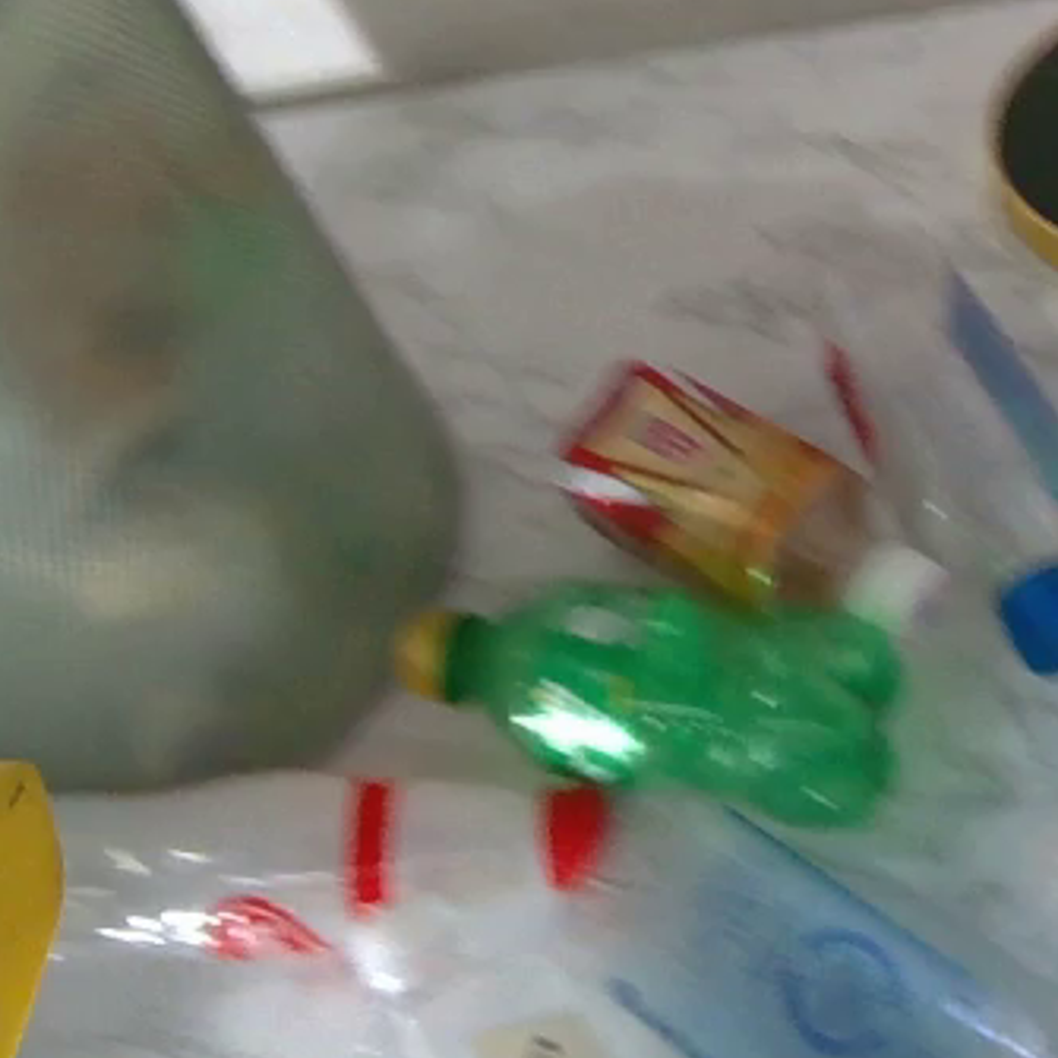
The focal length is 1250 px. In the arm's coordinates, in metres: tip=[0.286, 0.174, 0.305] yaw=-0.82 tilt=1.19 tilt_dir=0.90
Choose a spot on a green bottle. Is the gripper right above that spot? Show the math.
Green bottle: pixel (620, 686)
Going straight down, the gripper lands: below the picture
Gap right in the picture ≈ -0.078 m
Gap up in the picture ≈ 0.135 m
Picture right, in the arm's axes = (cos(yaw), sin(yaw)) = (cos(-0.82), sin(-0.82)) = (0.682, -0.731)
Picture up, in the arm's axes = (-sin(yaw), cos(yaw)) = (0.731, 0.682)
Move = gap right * picture right + gap up * picture up = -0.078 * (0.682, -0.731) + 0.135 * (0.731, 0.682) = (0.045, 0.149) m
Target = tip + move = (0.286, 0.174) + (0.045, 0.149) = (0.331, 0.323) m
Length of the move = sqrt(0.045^2 + 0.149^2) = 0.156 m
Lined up (within 0.02 m)? 0.156 >= 0.02, so no
